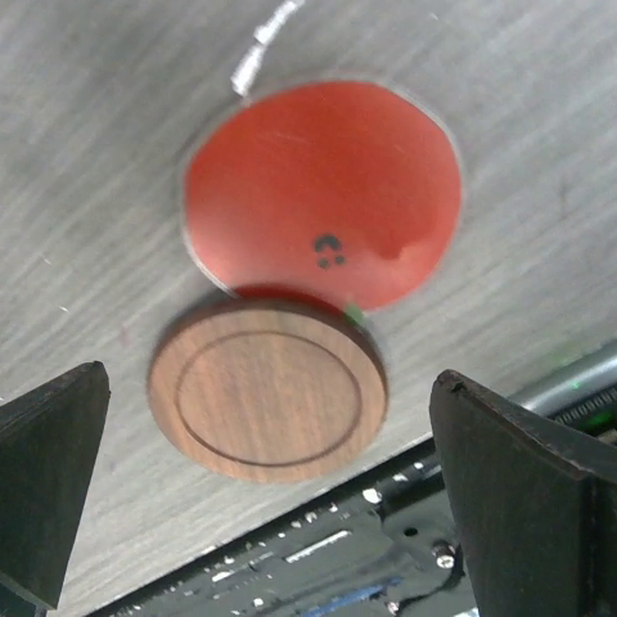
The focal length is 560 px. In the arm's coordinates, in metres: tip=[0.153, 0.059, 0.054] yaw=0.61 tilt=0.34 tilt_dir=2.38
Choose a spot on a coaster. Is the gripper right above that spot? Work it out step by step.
Coaster: pixel (266, 379)
Where the gripper would land: (276, 301)
Offset right in the image: about -0.003 m
Offset up in the image: about -0.032 m
Image right, in the arm's axes = (cos(yaw), sin(yaw)) = (cos(0.61), sin(0.61)) = (0.820, 0.573)
Image up, in the arm's axes = (-sin(yaw), cos(yaw)) = (-0.573, 0.820)
Move = offset right * image right + offset up * image up = -0.003 * (0.820, 0.573) + (-0.032) * (-0.573, 0.820) = (0.016, -0.028) m
Target = tip + move = (0.153, 0.059) + (0.016, -0.028) = (0.169, 0.031) m
Length of the move = sqrt(0.016^2 + (-0.028)^2) = 0.032 m
Lined up (within 0.02 m)? 0.032 >= 0.02, so no
